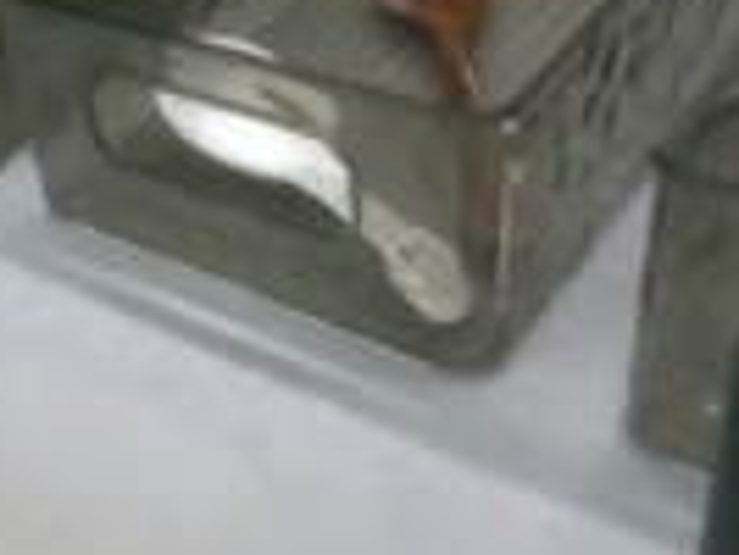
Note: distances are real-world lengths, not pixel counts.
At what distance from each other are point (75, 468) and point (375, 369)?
79mm

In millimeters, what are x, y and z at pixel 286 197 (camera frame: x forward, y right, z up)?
(297, -21, 20)

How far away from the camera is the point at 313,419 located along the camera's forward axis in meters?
0.295

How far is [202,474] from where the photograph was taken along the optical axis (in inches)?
11.09

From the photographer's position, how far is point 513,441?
0.289 meters

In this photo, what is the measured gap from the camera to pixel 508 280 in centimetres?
28.9

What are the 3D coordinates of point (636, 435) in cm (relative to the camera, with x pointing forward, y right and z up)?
(28.7, 5.9, -3.6)

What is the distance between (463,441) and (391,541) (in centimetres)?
3.4

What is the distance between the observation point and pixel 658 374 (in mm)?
271

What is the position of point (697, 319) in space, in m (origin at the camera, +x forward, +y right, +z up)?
(0.255, 0.064, -0.009)

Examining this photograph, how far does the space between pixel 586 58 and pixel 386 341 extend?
83mm

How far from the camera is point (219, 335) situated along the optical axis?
31.8cm

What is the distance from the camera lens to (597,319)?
1.048ft

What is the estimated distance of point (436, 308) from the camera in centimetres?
29.3

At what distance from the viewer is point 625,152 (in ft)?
1.093
